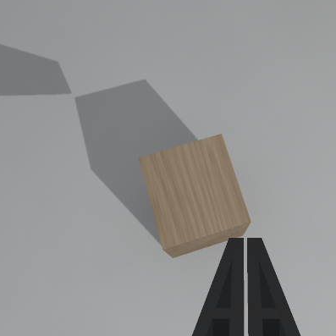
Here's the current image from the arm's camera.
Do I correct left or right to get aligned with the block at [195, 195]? Left, no doubt.
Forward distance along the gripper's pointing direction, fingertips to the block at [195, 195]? 0.054 m.
